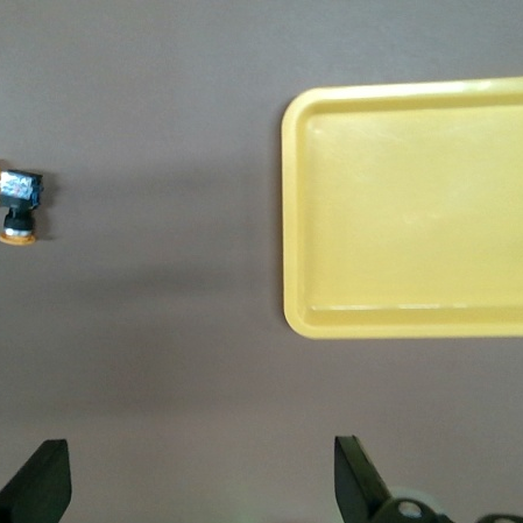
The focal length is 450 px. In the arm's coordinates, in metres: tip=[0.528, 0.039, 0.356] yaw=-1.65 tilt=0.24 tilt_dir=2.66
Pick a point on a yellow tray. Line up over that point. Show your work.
Yellow tray: pixel (446, 210)
Where the gripper would land: (249, 229)
Error right in the image ≈ 0.210 m
Error up in the image ≈ 0.023 m
Image right, in the arm's axes = (cos(yaw), sin(yaw)) = (cos(-1.65), sin(-1.65)) = (-0.079, -0.997)
Image up, in the arm's axes = (-sin(yaw), cos(yaw)) = (0.997, -0.079)
Move = error right * image right + error up * image up = 0.210 * (-0.079, -0.997) + 0.023 * (0.997, -0.079) = (0.006, -0.211) m
Goal = tip + move = (0.528, 0.039) + (0.006, -0.211) = (0.534, -0.172) m
Distance to move = sqrt(0.006^2 + (-0.211)^2) = 0.211 m
Lined up before the move (within 0.02 m)? 0.211 >= 0.02, so no
